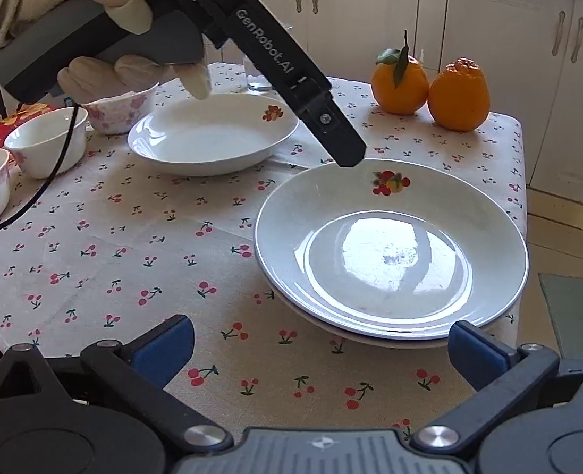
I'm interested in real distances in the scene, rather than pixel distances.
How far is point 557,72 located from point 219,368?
3.970 feet

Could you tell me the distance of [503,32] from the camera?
92.6 cm

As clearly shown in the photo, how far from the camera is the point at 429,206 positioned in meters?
0.306

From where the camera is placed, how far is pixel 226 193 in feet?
1.171

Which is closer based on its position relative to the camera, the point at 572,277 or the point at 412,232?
the point at 412,232

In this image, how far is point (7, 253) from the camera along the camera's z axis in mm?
295

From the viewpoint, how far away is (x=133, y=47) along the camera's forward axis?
17.6cm

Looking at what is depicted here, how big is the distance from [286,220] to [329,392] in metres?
0.124

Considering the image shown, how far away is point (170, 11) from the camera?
16.2 centimetres

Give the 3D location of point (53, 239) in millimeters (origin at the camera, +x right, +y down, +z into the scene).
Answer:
(-214, 3, 310)

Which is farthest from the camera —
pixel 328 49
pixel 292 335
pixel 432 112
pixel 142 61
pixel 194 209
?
pixel 328 49

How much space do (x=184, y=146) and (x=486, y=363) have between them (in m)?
0.402

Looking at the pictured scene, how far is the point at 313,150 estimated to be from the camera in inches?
16.42

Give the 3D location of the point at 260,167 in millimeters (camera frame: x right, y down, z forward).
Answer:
(-31, -69, 390)

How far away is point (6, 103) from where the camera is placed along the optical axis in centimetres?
139.8

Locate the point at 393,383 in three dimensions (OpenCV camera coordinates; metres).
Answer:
(0.056, 0.082, 0.205)

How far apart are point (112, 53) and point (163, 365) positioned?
0.522 ft

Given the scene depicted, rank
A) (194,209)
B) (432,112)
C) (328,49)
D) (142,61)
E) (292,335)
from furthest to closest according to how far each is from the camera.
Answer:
(328,49) → (432,112) → (194,209) → (292,335) → (142,61)

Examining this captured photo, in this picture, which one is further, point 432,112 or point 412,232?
point 432,112

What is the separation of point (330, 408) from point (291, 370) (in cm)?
3.2

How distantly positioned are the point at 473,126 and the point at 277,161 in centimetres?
25.3

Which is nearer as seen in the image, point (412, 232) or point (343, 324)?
point (343, 324)

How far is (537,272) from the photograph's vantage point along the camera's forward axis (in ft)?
3.293
